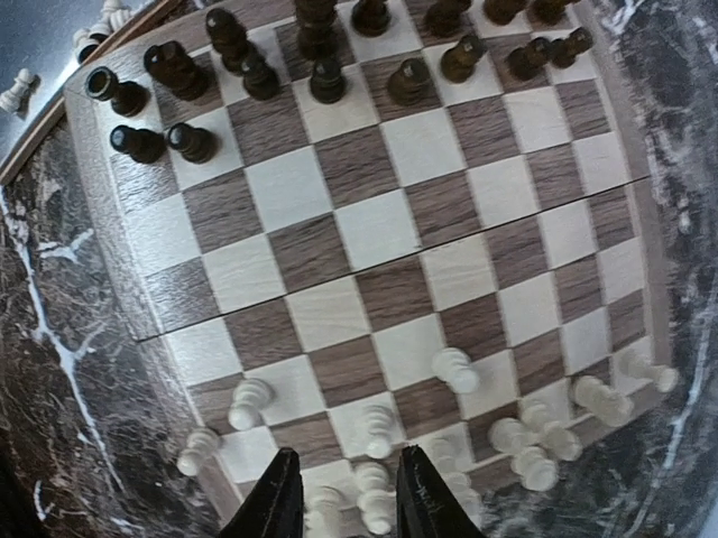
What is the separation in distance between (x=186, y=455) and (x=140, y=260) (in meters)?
0.091

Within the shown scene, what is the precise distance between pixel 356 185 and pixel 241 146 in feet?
0.172

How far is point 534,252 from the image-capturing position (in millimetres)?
167

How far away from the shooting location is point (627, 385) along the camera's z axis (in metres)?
0.179

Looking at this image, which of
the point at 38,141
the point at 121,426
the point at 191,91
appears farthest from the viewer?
the point at 121,426

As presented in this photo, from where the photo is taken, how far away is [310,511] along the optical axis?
0.564 ft

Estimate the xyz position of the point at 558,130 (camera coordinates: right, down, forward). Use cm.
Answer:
(10.2, -6.8, 16.0)

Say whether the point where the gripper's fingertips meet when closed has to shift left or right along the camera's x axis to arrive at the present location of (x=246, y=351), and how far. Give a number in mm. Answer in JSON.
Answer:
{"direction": "left", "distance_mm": 46}

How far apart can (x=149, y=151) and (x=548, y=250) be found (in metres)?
0.188

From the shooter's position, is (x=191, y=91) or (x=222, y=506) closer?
(x=191, y=91)

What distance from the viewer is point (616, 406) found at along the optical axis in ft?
0.471

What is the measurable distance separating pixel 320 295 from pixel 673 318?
25.3 centimetres

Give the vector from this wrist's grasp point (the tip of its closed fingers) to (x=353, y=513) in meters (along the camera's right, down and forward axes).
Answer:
(0.003, 0.081, 0.086)

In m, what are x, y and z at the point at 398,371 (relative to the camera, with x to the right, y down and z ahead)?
(0.023, 0.047, 0.171)

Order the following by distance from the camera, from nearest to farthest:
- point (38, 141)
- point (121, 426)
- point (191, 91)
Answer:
point (191, 91) < point (38, 141) < point (121, 426)

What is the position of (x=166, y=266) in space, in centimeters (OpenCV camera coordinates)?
(-8.2, -0.2, 16.1)

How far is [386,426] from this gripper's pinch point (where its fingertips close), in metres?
0.075

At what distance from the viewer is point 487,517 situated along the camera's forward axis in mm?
222

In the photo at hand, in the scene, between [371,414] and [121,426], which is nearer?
[371,414]

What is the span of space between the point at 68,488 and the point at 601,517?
1.421 feet

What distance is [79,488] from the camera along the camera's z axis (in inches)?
8.05

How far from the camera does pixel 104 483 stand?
0.670 ft

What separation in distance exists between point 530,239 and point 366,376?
0.099 m

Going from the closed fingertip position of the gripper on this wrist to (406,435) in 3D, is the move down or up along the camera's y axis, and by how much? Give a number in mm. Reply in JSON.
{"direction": "down", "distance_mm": 29}

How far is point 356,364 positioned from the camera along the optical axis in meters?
0.170

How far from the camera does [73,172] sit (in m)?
0.175
